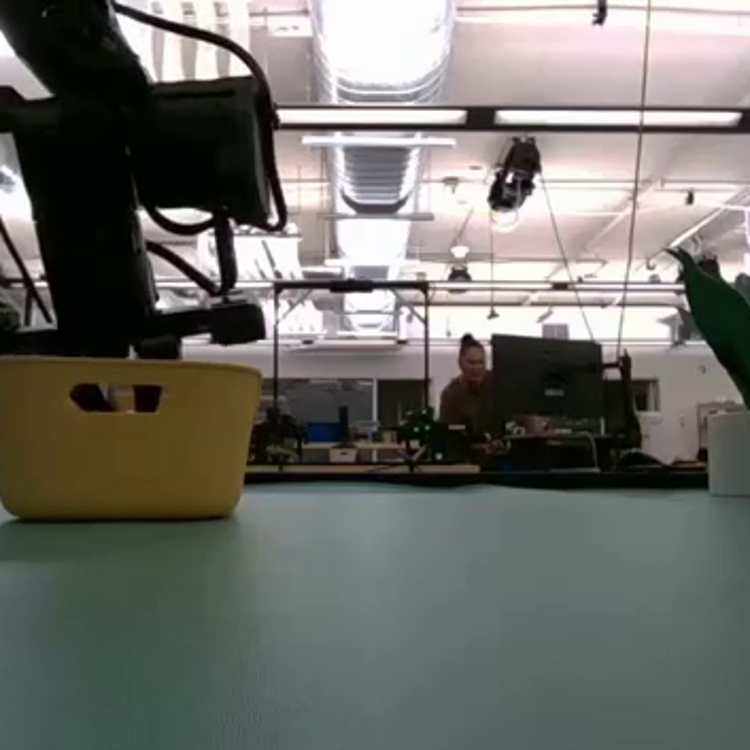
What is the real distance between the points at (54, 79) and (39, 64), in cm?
1.2
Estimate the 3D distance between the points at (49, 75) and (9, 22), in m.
0.03
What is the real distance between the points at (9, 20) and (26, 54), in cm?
2.1
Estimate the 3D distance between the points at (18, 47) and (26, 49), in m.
0.005
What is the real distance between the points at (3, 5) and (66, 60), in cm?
4.3
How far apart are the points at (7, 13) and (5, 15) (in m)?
0.002
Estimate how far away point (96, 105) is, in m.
0.40
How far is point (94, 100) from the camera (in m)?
0.40
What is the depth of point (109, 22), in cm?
36.6
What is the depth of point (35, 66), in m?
0.36
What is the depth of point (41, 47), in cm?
36.2
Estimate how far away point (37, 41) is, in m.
0.36
